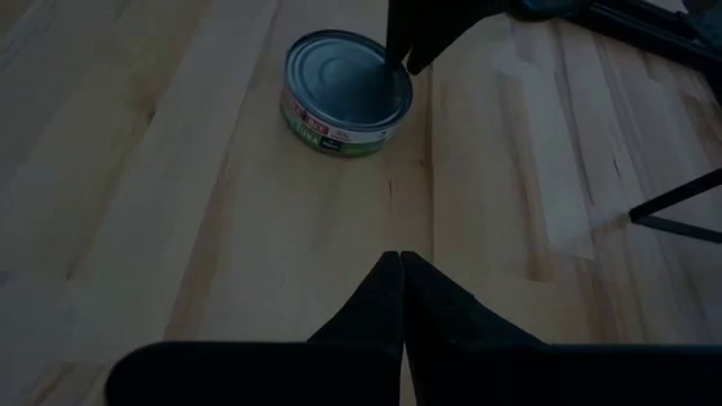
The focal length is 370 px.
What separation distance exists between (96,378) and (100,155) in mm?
119

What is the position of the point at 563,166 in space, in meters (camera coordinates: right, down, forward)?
(0.173, -0.034, 0.315)

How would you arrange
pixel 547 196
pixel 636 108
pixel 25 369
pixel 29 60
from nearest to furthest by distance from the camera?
pixel 25 369, pixel 29 60, pixel 547 196, pixel 636 108

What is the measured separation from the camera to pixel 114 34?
0.245m

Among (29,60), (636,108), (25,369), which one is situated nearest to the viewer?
(25,369)

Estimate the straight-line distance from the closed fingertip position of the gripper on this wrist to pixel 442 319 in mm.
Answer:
44

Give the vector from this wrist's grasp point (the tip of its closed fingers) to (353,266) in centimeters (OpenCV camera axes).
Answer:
(-1.7, 1.8, 10.9)

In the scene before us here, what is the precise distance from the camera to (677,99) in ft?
1.403

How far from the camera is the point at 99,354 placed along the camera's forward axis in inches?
6.45

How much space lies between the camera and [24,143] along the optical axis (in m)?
0.196

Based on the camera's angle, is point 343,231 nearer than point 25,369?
No

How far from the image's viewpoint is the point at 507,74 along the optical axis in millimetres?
353

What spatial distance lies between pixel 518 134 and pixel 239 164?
9.14 inches

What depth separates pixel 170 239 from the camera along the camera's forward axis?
19.5 cm

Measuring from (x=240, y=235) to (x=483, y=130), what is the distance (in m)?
0.212

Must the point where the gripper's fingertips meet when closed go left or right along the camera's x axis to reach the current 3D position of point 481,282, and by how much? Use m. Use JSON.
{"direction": "right", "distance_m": 0.066}

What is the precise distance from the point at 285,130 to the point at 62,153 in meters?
0.126

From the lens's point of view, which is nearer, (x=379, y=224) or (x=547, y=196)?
(x=379, y=224)

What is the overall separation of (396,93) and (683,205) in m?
0.300

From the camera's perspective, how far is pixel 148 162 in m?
0.211

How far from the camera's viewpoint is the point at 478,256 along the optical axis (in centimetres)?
24.7

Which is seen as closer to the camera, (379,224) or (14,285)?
(14,285)

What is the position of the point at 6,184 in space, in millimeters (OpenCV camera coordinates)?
(-183, -11, 185)

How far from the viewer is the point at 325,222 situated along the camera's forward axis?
22.6cm

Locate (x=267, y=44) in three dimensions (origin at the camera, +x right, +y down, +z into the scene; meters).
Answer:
(-0.074, -0.124, 0.282)

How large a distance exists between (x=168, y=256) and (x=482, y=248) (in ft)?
0.634

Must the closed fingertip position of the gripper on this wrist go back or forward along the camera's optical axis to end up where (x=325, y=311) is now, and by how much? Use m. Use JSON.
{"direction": "forward", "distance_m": 0.093}
